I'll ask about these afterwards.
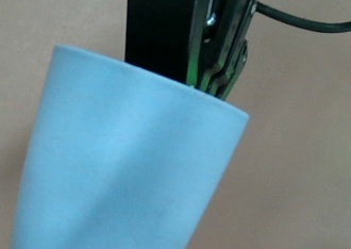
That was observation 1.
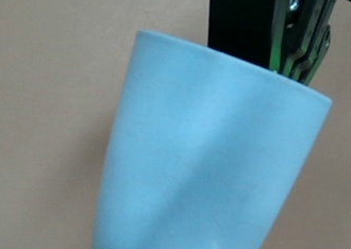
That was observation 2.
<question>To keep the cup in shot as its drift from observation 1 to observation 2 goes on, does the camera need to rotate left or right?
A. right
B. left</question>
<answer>A.</answer>
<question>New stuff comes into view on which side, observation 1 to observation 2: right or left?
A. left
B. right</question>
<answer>A.</answer>
